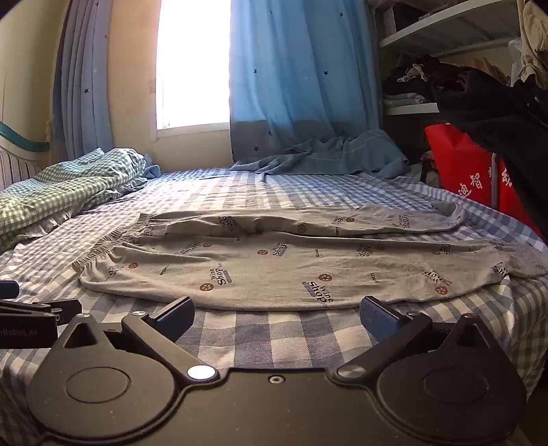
| nearer item, the red bag at x=472, y=175 vs the pants at x=274, y=267 | The pants. |
| nearer item, the gathered waistband at x=103, y=248 vs the point at x=296, y=60 | The gathered waistband at x=103, y=248. |
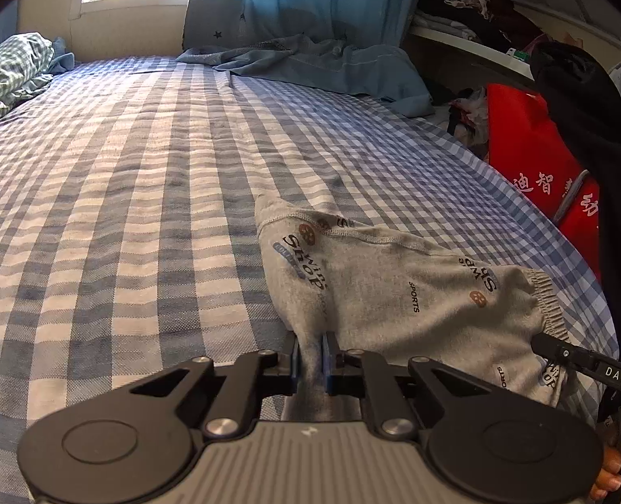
| nearer item, the red bag at x=538, y=157 vs the checked bed sheet at x=126, y=214 | The checked bed sheet. |
| nearer item, the point at x=543, y=346 vs the point at x=161, y=380 | The point at x=161, y=380. |
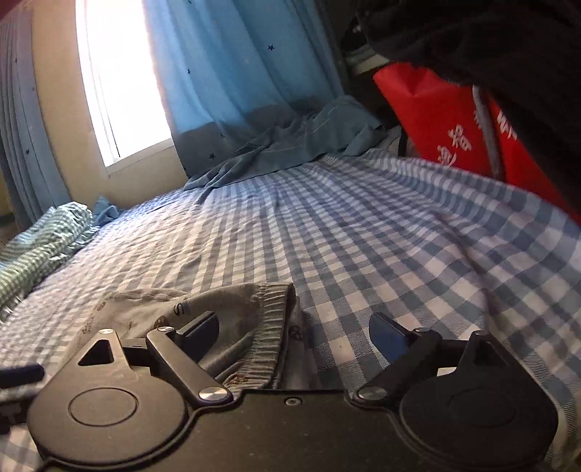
| nearer item, the grey pants at x=232, y=309 vs the red bag at x=453, y=120 | The grey pants. |
| nearer item, the point at x=297, y=318 vs the point at x=308, y=86 | The point at x=297, y=318. |
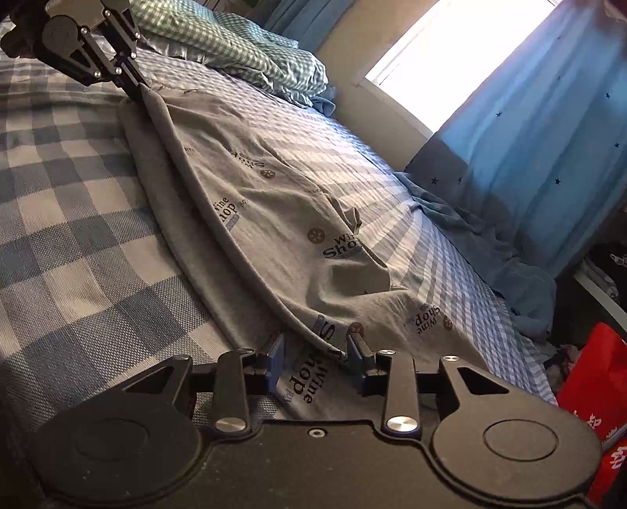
| nearer item, the green checked pillow at x=243, y=47 vs the blue curtain at x=529, y=137 | The green checked pillow. |
| nearer item, the point at x=277, y=224 vs the point at x=473, y=197 | The point at x=277, y=224. |
